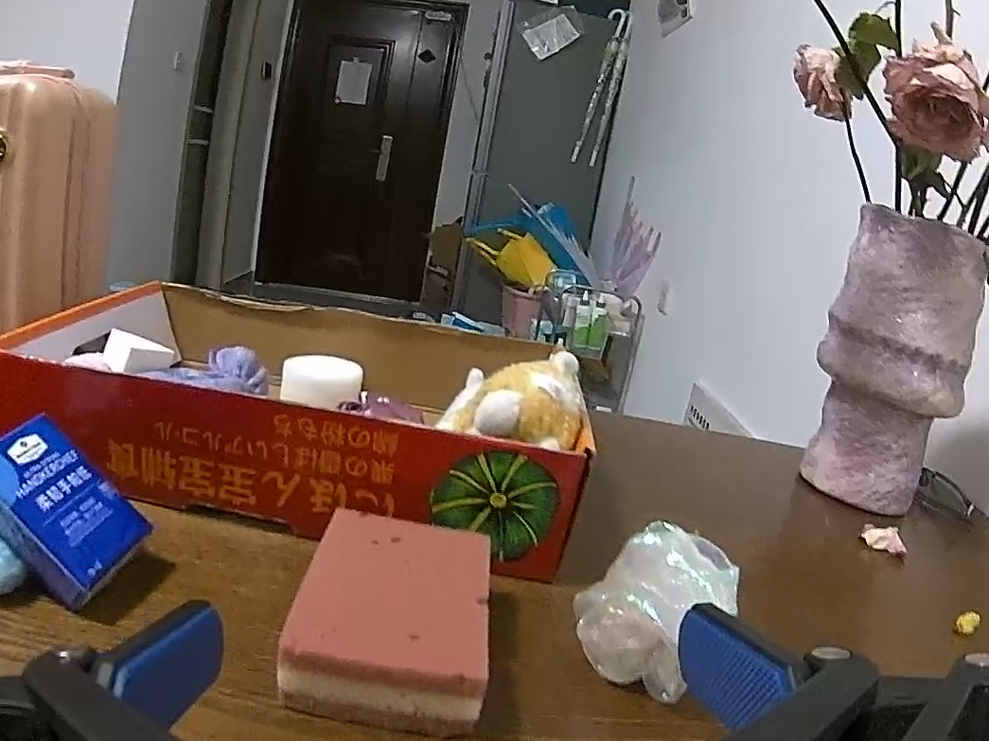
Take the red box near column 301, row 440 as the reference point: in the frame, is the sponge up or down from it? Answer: Down.
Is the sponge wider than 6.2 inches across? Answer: No.
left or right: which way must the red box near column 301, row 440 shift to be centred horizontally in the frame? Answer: Right.
